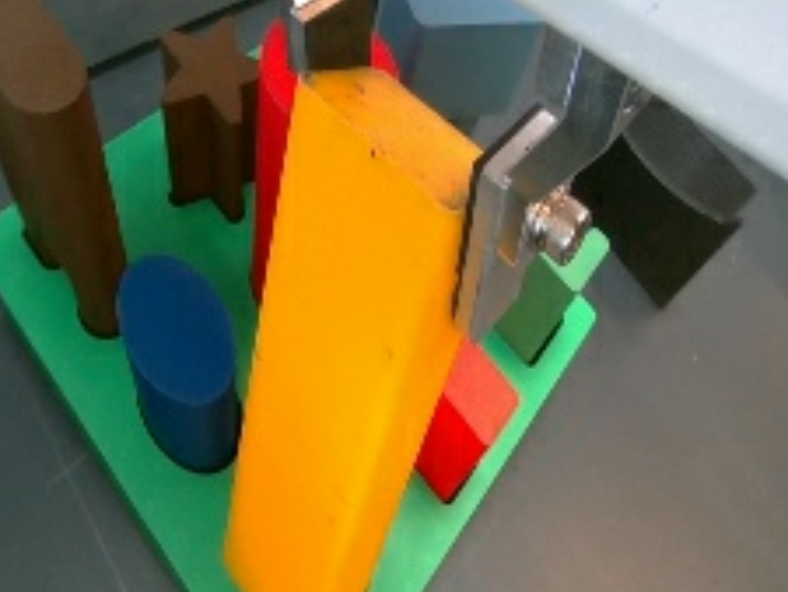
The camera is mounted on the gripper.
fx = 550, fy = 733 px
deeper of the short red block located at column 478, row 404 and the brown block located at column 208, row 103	brown block
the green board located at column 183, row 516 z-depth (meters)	0.231
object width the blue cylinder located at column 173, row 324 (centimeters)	3.5
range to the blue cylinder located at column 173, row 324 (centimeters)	20.4
